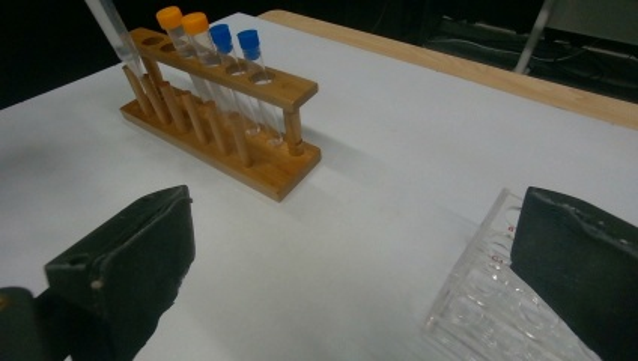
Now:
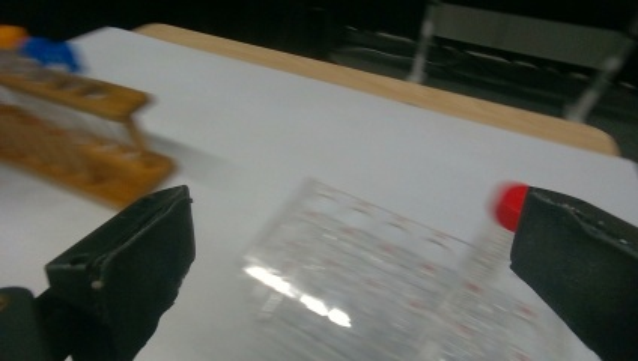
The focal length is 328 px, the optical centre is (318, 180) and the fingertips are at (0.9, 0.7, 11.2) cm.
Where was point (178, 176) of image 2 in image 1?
[322, 166]
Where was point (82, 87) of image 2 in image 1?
[251, 73]
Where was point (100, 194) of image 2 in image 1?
[252, 177]
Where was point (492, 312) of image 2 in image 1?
out of view
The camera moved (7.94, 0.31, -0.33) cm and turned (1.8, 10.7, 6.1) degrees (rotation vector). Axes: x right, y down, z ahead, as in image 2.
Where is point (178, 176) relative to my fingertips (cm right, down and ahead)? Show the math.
In image 1: (322, 166)
Lens distortion: small
Corrected for the turn = (322, 166) rotated by (-1.8, -10.7, -6.1) degrees = (259, 179)
Shift in x = 259 - 178 = 81 px
Pixels from centre = 259 - 318 = -59 px
Depth = (focal length · move right - pixels from centre · move ahead) / shift = (328 · 7.94 - (-59) · (-0.33)) / 81 = (2604.32 - 19.47) / 81 = 2584.85 / 81 = 31.9 cm
Right of the camera = (x - centre x) · depth / focal length = (178 - 318) · 31.9 / 328 = -13.6 cm
Down from the camera = (y - centre y) · depth / focal length = (176 - 180) · 31.9 / 328 = -0.4 cm
From the fingertips = (right, down, depth) - fingertips = (-13.6, -0.4, 31.9) - (0.9, 0.7, 11.2) = (-14.5, -1.1, 20.7) cm
Between the fingers? no
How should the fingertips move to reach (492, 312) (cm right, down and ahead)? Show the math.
In image 1: out of view, so can't triangulate
Depth by eye ≈ 21.2 cm
Right of the camera ≈ 11.4 cm
Down from the camera ≈ 8.6 cm
From the fingertips = (right, down, depth) - fingertips = (11.4, 8.6, 21.2) - (0.9, 0.7, 11.2) = (10.5, 7.9, 10.0) cm
Between the fingers? no
